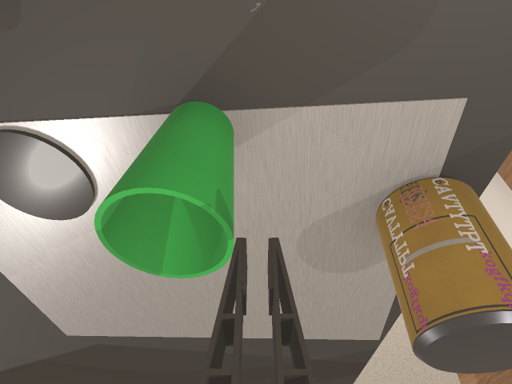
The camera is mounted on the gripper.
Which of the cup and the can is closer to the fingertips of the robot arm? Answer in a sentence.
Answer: The jaws are nearer to one of the cup and the can, namely the cup.
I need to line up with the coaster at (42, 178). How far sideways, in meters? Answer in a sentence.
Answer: Relative to the jaws, the side-to-side position of the coaster is 0.167 metres to the left.
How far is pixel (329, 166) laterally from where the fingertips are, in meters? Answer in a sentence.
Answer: To be in line with pixel (329, 166), the fingertips should slide 0.052 metres to the right.
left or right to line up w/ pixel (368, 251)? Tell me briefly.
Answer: Relative to my fingers, pixel (368, 251) is on my right.
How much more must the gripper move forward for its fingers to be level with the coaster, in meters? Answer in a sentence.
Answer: The coaster lies ahead of the gripper tips, along the gripper axis, by 0.120 metres.
